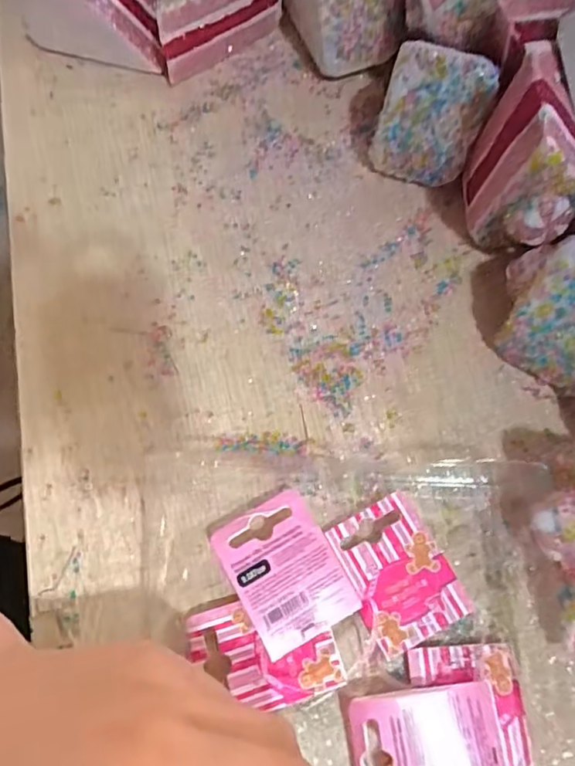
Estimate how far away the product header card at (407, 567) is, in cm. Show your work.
Opposite edges: (362, 509), (432, 637)
Real size ≈ 6.4 cm
Apparent size = √((432 − 362)² + (637 − 509)²) = 146 px
Focal length ≈ 560 px
Distance from the camera = focal length × real size / apparent size = 560 × 6.4 / 146 = 24.5 cm
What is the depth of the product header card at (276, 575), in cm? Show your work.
Opposite edges: (250, 508), (318, 635)
Real size ≈ 6.2 cm
Apparent size = √((318 − 250)² + (635 − 508)²) = 144 px
Distance from the camera = focal length × real size / apparent size = 560 × 6.2 / 144 = 24.1 cm
